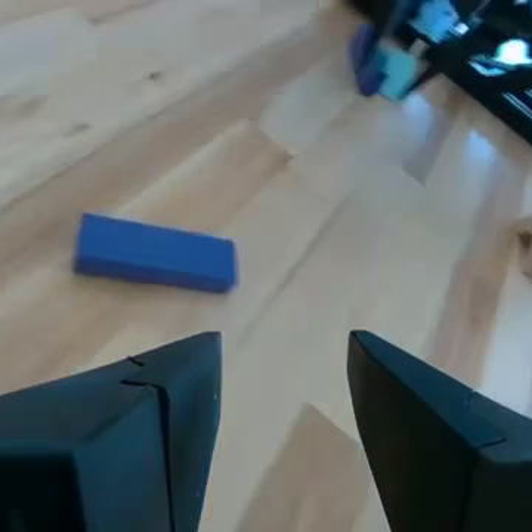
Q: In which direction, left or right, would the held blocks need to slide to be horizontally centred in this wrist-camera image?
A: left
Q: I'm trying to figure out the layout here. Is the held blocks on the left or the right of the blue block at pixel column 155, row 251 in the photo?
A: right
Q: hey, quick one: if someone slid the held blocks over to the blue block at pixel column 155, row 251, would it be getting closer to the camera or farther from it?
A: closer
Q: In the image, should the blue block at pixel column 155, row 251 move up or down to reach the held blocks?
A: up
